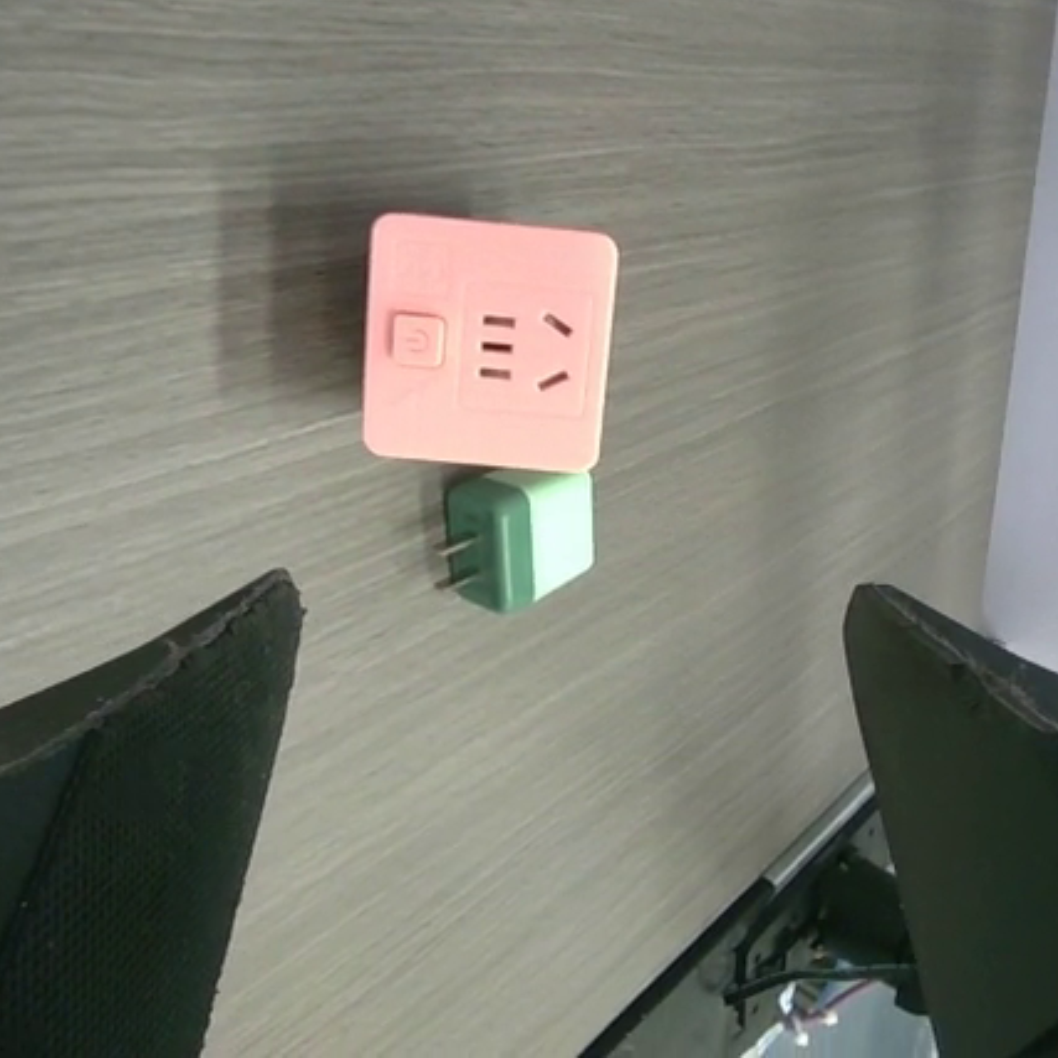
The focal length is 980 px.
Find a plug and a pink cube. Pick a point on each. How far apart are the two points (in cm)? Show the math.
Plug: at (519, 526), depth ≈ 30.7 cm
Pink cube: at (486, 362), depth ≈ 23.6 cm
Offset in the image plane ≈ 4.4 cm
Depth offset = 30.7 - 23.6 = 7.1 cm
Straight-line distance = √(offset in the image plane² + depth offset²) = √(4.4² + 7.1²) = 8.4 cm
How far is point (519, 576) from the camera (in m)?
0.31
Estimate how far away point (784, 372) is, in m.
0.46
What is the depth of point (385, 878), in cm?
33.4
